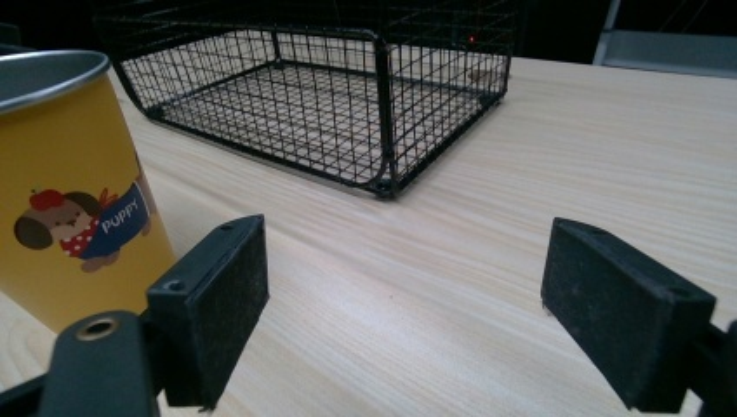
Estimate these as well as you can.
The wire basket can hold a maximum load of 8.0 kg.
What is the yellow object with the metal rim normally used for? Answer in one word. Drinking
Estimate the camera's range to point (532, 79). (in millimeters) 415
Let me know the depth of the cup seen at (65, 183). (in millimeters) 131
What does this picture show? A robot gripper's two dark jaws are open over a pale wooden table, with a yellow cup on the left and a black wire basket behind.
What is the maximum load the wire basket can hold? The wire basket can hold up to 8.0 kg.
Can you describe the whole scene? A light wood-grain tabletop fills most of the view, with a black wire mesh basket standing towards the back. On the left is a yellow cup decorated with a cartoon dog, and the open jaws of a gripper reach in from the bottom corners. The background behind the table is mostly dark.
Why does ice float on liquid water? Ice floats because it is less dense than liquid water.
Find the distance between point (635, 120) and the camera. (in millimeters) 316
